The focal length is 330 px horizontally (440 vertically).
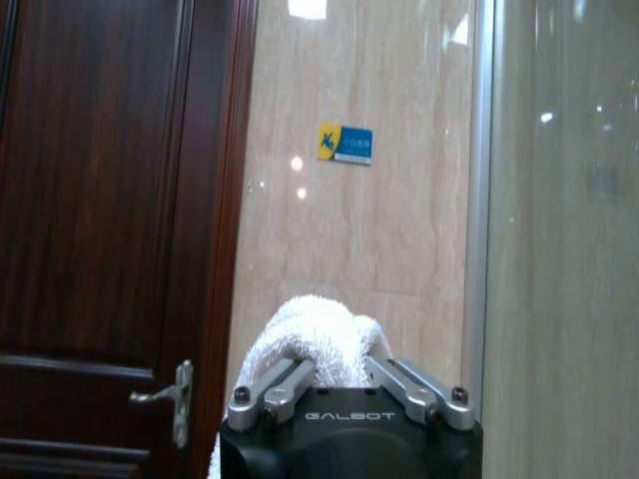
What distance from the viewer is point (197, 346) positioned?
782 millimetres

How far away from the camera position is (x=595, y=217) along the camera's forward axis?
2.588ft

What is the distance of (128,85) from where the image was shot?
32.28 inches

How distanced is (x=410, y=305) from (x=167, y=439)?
24.37 inches

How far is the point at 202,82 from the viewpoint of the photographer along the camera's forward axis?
83.0 centimetres

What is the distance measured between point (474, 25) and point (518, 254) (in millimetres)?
422

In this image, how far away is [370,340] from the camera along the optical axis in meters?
0.179

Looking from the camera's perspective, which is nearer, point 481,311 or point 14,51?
point 481,311

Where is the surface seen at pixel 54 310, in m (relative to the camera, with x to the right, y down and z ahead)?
(-0.656, 0.119, 0.776)

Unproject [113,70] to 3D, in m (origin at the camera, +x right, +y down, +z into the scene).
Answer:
(-0.541, -0.334, 0.819)

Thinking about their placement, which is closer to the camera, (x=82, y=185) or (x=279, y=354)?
(x=279, y=354)

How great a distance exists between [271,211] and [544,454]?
0.738 m

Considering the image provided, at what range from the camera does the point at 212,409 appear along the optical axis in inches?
26.08

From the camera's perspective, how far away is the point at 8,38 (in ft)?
2.636

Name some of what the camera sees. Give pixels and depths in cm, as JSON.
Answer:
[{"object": "towel", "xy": [311, 344], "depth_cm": 16.5}]

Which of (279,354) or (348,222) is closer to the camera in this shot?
(279,354)

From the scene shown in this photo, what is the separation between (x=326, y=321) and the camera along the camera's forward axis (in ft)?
0.570

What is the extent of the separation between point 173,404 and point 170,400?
0.033 feet
